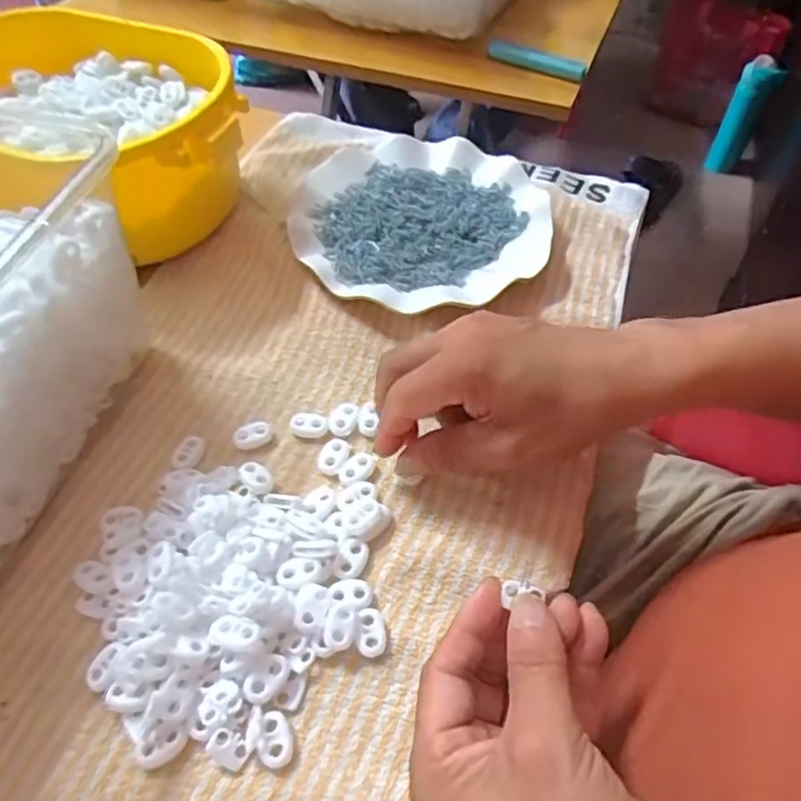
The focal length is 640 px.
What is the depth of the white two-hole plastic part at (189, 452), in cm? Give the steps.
Opposite edges: (173, 452), (203, 452)
True size ≈ 1.7 cm
Size in the image = 203 − 173 = 30 px
Depth = focal length × true size / size in the image = 640 × 1.7 / 30 = 36.3 cm
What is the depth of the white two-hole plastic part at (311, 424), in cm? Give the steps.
Opposite edges: (289, 426), (328, 426)
True size ≈ 2.3 cm
Size in the image = 328 − 289 = 39 px
Depth = focal length × true size / size in the image = 640 × 2.3 / 39 = 37.7 cm
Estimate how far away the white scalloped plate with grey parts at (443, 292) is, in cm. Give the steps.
Opposite edges: (286, 224), (553, 224)
True size ≈ 19.3 cm
Size in the image = 553 − 286 = 267 px
Depth = focal length × true size / size in the image = 640 × 19.3 / 267 = 46.3 cm
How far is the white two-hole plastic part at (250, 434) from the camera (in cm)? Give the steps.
Opposite edges: (233, 442), (272, 429)
True size ≈ 2.4 cm
Size in the image = √((272 − 233)² + (442 − 429)²) = 41 px
Depth = focal length × true size / size in the image = 640 × 2.4 / 41 = 37.5 cm
